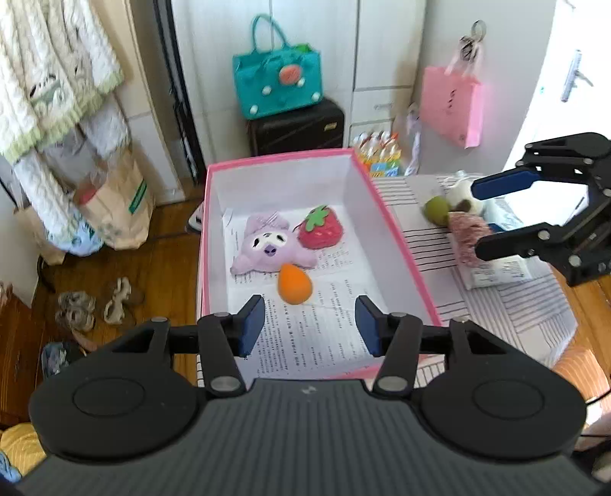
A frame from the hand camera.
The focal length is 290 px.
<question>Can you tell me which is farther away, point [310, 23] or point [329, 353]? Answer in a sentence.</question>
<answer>In terms of distance to the camera, between point [310, 23] and point [329, 353] the larger belongs to point [310, 23].</answer>
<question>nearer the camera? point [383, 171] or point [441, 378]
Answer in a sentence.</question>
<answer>In the depth comparison of point [383, 171] and point [441, 378], the closer one is point [441, 378].</answer>
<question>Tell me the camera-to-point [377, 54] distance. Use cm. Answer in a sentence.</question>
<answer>The estimated depth of point [377, 54] from the camera is 102.4 cm.</answer>
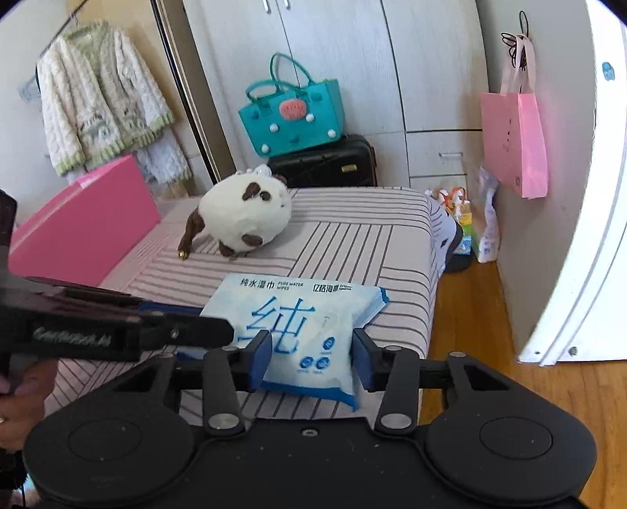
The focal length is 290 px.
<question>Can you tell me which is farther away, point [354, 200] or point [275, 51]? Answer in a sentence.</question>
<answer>In terms of distance to the camera, between point [354, 200] and point [275, 51] the larger belongs to point [275, 51].</answer>
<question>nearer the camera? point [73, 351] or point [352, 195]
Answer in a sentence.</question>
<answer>In the depth comparison of point [73, 351] and point [352, 195], the closer one is point [73, 351].</answer>
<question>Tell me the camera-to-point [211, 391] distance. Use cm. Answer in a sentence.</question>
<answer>The estimated depth of point [211, 391] from the camera is 7.0 cm.</answer>
